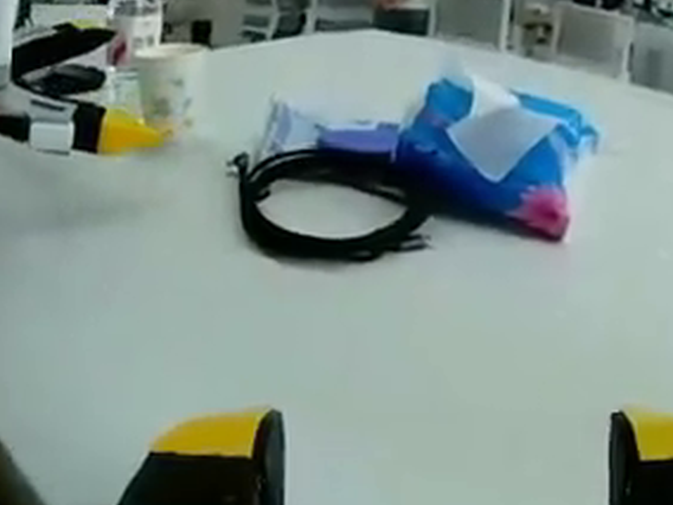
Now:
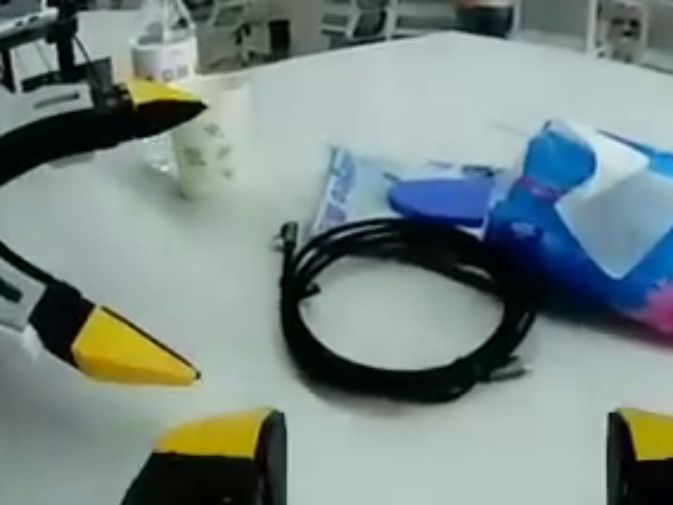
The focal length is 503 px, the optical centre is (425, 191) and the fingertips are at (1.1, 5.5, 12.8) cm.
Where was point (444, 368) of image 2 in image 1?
[362, 238]
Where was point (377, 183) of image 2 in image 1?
[309, 131]
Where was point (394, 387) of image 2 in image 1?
[324, 251]
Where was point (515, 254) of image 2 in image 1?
[418, 170]
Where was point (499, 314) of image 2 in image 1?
[404, 209]
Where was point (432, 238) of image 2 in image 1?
[354, 162]
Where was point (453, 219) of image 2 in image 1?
[370, 152]
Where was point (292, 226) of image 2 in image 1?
[243, 156]
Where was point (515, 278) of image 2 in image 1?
[419, 191]
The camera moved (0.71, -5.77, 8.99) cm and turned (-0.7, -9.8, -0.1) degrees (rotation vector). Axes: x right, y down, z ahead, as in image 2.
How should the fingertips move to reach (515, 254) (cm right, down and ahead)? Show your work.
Match in image 1: (418, 170)
Lens distortion: small
Without the rotation = (418, 170) rotated by (0.7, 9.8, 0.1) degrees = (505, 164)
Disparity in y = 164 - 254 = -90 px
Pixels from centre = 164 - 191 = -27 px
Depth = (focal length · move down - pixels from centre · move ahead) / disparity = (503 · (-5.77) - (-27) · 8.99) / (-90) = (-2902.31 - (-242.73)) / (-90) = -2659.58 / (-90) = 29.6 cm
Right of the camera = (x - centre x) · depth / focal length = (515 - 425) · 29.6 / 503 = 5.3 cm
Down from the camera = (y - centre y) · depth / focal length = (254 - 191) · 29.6 / 503 = 3.7 cm
Offset = (right, down, depth) - fingertips = (5.3, 3.7, 29.6) - (1.1, 5.5, 12.8) = (4.2, -1.8, 16.8) cm
Between the fingers? no
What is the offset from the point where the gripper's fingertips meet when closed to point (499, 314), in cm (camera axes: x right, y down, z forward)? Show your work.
Match in image 1: (404, 209)
Lens distortion: small
Without the rotation = (404, 209) rotated by (0.7, 9.8, 0.1) degrees = (490, 203)
Disparity in y = 203 - 314 = -111 px
Pixels from centre = 203 - 191 = 12 px
Depth = (focal length · move down - pixels from centre · move ahead) / disparity = (503 · (-5.77) - 12 · 8.99) / (-111) = (-2902.31 - 107.88) / (-111) = -3010.19 / (-111) = 27.1 cm
Right of the camera ≈ 4.1 cm
Down from the camera ≈ 6.8 cm
Offset = (right, down, depth) - fingertips = (4.1, 6.8, 27.1) - (1.1, 5.5, 12.8) = (3.0, 1.3, 14.3) cm
Between the fingers? no
